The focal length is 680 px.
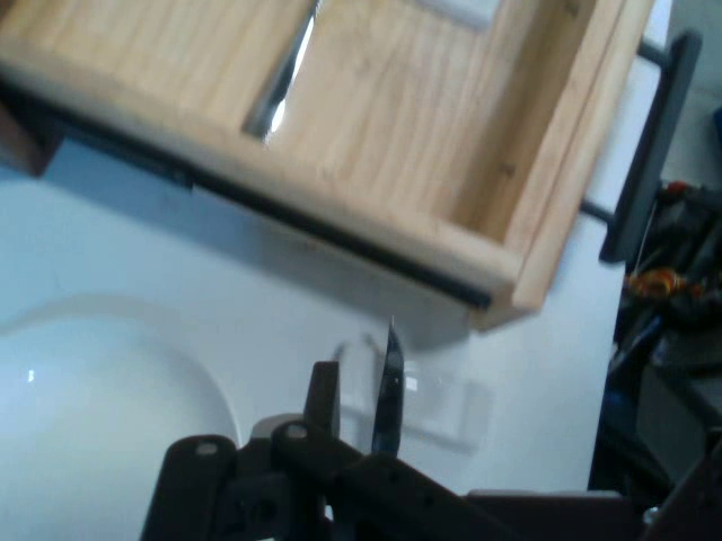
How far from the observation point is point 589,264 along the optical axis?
483 mm

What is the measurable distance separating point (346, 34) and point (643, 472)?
1.967ft

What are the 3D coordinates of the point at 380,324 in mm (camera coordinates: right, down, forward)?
(13, 36, 452)

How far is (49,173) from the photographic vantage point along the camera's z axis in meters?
0.448

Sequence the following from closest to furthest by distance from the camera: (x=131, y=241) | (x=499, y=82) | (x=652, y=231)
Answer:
1. (x=131, y=241)
2. (x=499, y=82)
3. (x=652, y=231)

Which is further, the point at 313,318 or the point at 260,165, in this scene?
the point at 313,318

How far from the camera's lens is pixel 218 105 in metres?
0.447

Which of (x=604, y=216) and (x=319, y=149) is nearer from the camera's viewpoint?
(x=604, y=216)

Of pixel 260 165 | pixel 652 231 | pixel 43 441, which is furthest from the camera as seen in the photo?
pixel 652 231

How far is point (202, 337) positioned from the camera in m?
0.435

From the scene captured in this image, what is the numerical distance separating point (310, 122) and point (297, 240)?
0.080 meters

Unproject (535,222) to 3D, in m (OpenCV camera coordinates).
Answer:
(0.092, -0.025, 0.362)

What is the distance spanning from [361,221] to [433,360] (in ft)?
0.425

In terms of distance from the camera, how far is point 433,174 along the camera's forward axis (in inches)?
18.07

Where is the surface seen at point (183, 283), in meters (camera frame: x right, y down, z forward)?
(-0.115, 0.009, 0.442)

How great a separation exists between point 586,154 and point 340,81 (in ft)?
0.576

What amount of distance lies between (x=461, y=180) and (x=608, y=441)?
18.75 inches

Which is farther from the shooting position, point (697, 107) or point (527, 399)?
point (697, 107)

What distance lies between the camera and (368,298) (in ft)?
1.493

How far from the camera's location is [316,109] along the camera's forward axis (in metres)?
0.457

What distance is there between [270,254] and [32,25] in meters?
0.212

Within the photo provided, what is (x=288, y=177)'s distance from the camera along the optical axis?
0.354 meters

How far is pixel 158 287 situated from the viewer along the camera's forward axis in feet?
1.440
